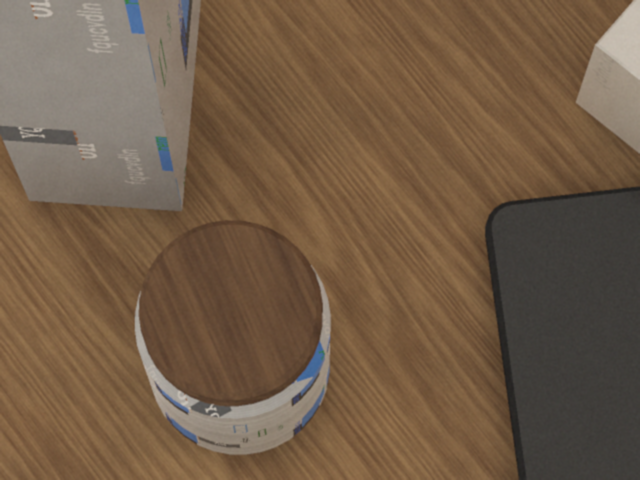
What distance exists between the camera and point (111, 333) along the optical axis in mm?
842

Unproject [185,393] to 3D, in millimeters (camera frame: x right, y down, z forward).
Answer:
(-42, 47, 751)

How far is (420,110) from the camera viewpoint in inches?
33.93

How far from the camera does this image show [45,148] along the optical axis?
787 millimetres

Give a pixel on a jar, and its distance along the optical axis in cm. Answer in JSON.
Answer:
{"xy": [234, 336], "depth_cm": 74.4}

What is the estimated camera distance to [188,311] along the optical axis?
74.6cm

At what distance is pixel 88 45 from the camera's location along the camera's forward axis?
68.3cm

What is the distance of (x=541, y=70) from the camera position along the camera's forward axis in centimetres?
86.5

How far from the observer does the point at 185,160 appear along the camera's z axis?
85.1 centimetres

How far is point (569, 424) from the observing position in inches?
32.49

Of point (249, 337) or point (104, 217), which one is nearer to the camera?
point (249, 337)

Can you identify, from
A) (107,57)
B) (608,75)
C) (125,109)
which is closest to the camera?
(107,57)

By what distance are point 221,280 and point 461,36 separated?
6.62 inches

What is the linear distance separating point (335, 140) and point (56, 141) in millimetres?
121

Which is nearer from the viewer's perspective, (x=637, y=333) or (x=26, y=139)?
(x=26, y=139)

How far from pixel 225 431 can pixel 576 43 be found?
7.85 inches

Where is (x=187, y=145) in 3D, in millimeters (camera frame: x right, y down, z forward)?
(-47, -33, 855)

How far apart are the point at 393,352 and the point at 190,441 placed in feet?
0.251
